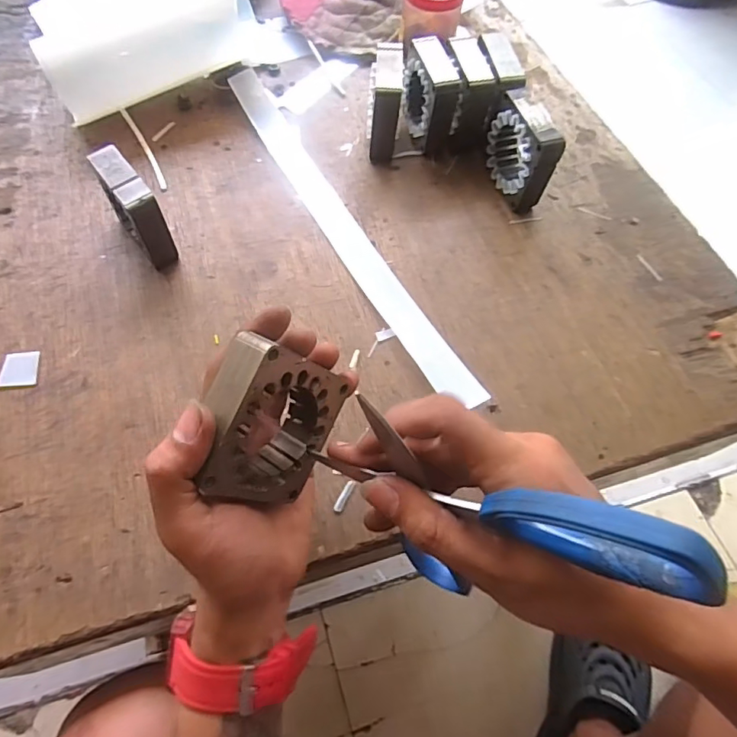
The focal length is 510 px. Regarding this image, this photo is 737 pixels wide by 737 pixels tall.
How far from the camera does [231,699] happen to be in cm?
25.4

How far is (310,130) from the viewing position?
0.50m

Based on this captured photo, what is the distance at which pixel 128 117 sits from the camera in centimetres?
48.5

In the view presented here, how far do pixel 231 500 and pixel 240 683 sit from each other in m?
0.09

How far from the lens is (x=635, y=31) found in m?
1.78

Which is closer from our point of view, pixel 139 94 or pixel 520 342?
pixel 520 342

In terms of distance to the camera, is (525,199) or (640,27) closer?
(525,199)

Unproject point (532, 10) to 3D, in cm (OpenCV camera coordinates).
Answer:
(62.3, -137.9, 193.4)

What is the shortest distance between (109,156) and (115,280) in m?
0.10

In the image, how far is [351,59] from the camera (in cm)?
54.5

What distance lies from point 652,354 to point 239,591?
345 millimetres

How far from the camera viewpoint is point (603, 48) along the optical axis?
180.0 centimetres

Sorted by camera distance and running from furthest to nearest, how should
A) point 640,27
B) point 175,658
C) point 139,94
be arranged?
point 640,27
point 139,94
point 175,658

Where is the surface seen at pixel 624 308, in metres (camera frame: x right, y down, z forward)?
(0.204, -0.051, 0.433)

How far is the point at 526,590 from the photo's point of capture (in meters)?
0.23

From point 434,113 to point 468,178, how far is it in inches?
2.66

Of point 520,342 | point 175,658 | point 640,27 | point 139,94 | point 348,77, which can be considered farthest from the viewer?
point 640,27

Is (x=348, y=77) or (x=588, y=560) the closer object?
(x=588, y=560)

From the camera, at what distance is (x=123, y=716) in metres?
0.31

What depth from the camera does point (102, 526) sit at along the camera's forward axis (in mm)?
333

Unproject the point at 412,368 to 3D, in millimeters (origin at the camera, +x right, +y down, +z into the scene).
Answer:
(31, -2, 391)

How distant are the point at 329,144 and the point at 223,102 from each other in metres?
0.12

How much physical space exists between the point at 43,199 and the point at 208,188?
15.2 centimetres
